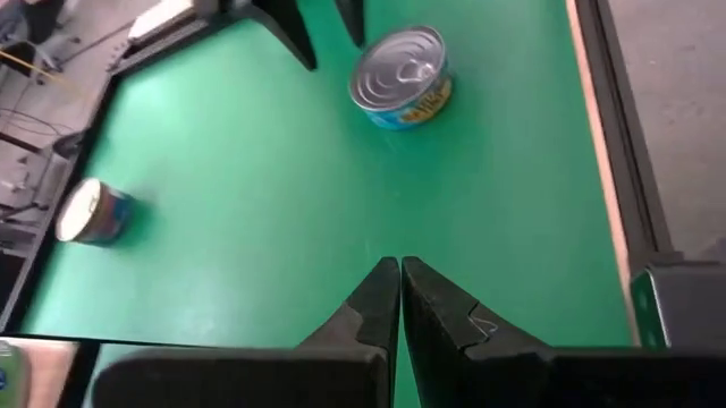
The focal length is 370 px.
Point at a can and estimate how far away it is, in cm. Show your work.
Pixel: (402, 77)
Opposite edges: (350, 92), (447, 68)
Apparent span = sqrt((447 - 350)^2 + (92 - 68)^2) = 100 px
True span ≈ 8.3 cm
Distance = focal length * true span / apparent span = 370 * 8.3 / 100 = 30.7 cm
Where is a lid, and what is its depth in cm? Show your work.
Pixel: (82, 202)
Opposite edges: (61, 239), (95, 179)
Apparent span = sqrt((95 - 61)^2 + (239 - 179)^2) = 69 px
True span ≈ 8.4 cm
Distance = focal length * true span / apparent span = 370 * 8.4 / 69 = 45.0 cm
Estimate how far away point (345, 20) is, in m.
0.284
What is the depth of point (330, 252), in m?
0.298
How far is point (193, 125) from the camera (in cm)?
48.1
